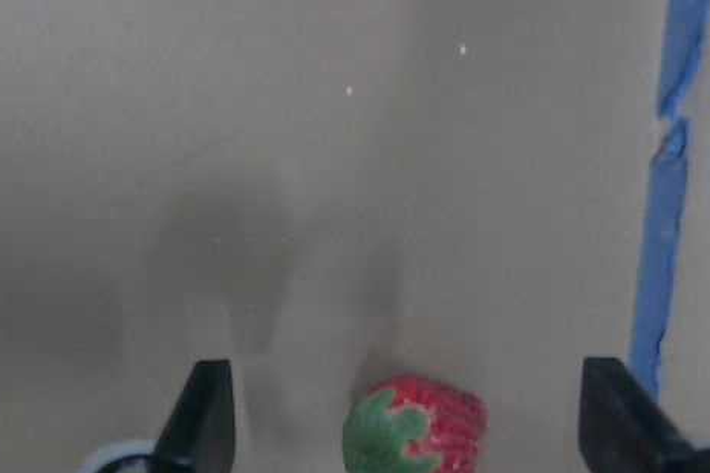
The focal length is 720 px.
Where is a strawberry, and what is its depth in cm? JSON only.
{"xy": [412, 432], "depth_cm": 15.3}
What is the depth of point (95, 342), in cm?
16.0
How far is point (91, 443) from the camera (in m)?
0.169
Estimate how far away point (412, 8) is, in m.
0.145
